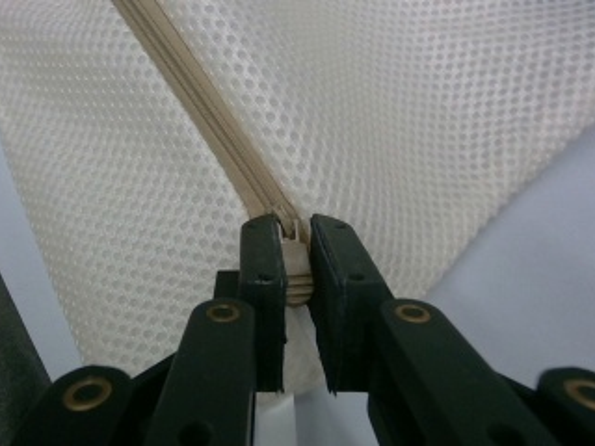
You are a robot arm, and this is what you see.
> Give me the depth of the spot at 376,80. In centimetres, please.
It's about 14.3 cm away.
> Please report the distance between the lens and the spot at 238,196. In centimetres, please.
Approximately 9.9 cm.
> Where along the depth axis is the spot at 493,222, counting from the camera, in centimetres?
Its depth is about 13.8 cm.
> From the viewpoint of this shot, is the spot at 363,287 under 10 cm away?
Yes.
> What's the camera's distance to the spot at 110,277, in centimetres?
That's 10.6 cm.
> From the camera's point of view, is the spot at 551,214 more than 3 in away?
Yes.
